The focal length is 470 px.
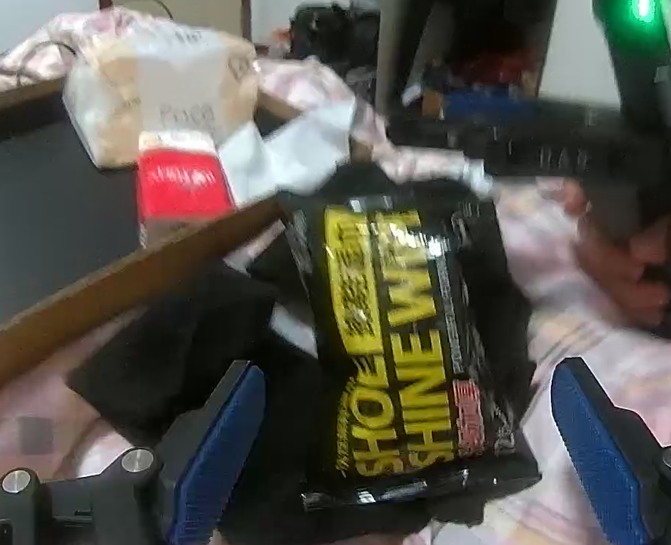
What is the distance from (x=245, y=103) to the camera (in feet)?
1.063

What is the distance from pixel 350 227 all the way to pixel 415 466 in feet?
0.291

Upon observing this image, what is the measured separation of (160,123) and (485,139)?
0.740ft

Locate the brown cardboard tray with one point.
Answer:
(47, 304)

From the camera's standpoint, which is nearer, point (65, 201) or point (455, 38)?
point (65, 201)

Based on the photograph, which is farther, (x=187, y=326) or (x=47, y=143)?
(x=47, y=143)

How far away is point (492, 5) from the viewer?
3.439 ft

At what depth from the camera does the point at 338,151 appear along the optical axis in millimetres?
292

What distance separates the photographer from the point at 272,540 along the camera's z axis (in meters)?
0.141

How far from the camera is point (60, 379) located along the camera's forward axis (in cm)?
17.0

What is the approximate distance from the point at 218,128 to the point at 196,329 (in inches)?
7.48

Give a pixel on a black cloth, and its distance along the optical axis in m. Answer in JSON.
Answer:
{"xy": [177, 334], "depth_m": 0.162}

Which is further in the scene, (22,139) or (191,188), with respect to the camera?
(22,139)

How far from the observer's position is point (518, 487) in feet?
0.455

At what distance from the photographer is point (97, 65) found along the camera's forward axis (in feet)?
0.928

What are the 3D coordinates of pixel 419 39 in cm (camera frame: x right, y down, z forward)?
(25.0, -73.8, 134.0)

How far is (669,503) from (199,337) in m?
0.151

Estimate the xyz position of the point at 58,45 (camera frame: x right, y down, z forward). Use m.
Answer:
(-0.370, -0.278, 0.476)

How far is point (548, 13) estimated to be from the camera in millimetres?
936
